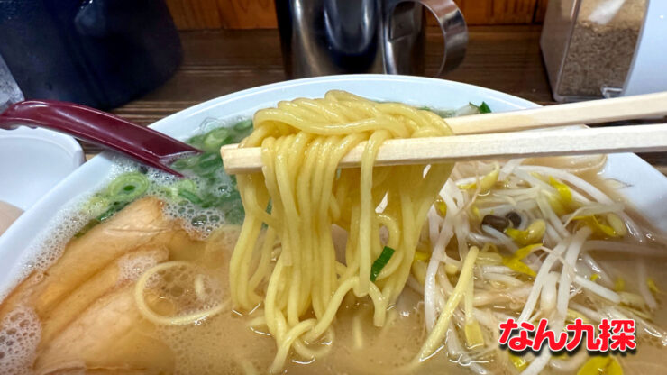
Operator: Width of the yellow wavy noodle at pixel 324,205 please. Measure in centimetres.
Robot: Approximately 5.2 cm.
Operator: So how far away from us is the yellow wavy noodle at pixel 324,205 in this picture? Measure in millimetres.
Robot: Looks like 151 mm.
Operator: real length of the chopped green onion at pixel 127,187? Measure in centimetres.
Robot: It measures roughly 1.5 cm.
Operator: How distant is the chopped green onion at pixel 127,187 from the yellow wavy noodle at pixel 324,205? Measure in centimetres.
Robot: My estimate is 8.6 cm.
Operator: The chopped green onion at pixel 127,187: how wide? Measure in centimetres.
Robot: 0.9 cm
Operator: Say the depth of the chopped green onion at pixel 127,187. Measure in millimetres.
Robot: Looks like 201 mm.
